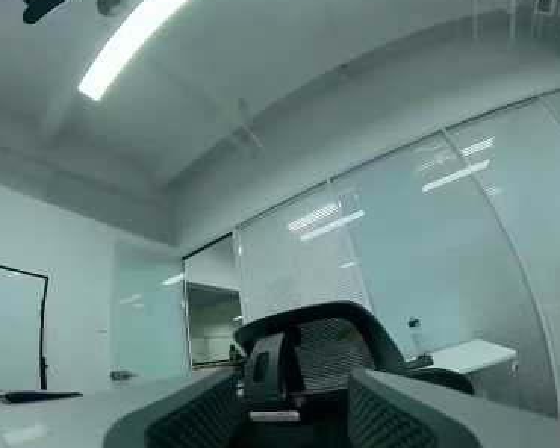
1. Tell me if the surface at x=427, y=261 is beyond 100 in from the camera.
nope
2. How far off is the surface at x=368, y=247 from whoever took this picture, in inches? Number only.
64.1
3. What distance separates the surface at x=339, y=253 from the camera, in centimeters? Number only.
173.4
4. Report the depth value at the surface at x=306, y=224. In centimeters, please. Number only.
198.9
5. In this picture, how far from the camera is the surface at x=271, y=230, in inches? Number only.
85.3
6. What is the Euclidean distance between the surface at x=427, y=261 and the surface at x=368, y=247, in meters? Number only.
0.434
